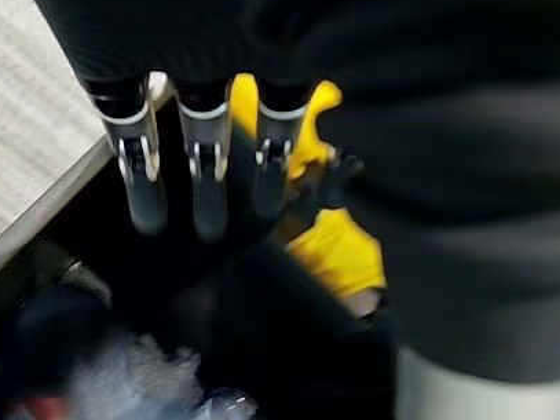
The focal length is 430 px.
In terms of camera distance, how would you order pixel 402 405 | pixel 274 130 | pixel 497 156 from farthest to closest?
pixel 274 130 > pixel 402 405 > pixel 497 156

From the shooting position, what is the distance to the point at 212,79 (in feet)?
0.317

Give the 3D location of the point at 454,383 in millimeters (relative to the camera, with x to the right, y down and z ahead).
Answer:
(30, 30, 72)

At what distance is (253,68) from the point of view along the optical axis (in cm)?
8.8

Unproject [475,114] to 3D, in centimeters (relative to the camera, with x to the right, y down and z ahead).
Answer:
(2.1, -1.0, 4.9)

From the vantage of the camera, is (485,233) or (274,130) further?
(274,130)

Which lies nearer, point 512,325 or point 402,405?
point 512,325

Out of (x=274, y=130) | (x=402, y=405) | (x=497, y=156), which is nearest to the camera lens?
(x=497, y=156)

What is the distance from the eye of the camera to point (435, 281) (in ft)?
0.207

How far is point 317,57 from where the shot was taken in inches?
2.45

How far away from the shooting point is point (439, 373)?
73mm

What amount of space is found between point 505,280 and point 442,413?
0.034m

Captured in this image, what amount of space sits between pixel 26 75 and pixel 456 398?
613 mm

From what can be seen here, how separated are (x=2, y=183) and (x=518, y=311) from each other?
1.775 feet

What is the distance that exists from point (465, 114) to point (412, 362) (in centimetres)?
4.8

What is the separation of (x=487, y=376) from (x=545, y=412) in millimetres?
13

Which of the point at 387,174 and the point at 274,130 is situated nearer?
the point at 387,174

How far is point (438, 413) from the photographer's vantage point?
0.077 meters

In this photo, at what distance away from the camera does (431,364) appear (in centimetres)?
7.3

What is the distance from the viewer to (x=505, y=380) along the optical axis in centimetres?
6.7

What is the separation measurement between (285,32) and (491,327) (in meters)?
0.052

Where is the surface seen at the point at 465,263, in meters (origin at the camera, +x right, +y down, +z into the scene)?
(0.025, 0.007, 0.058)

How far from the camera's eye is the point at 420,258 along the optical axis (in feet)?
0.204
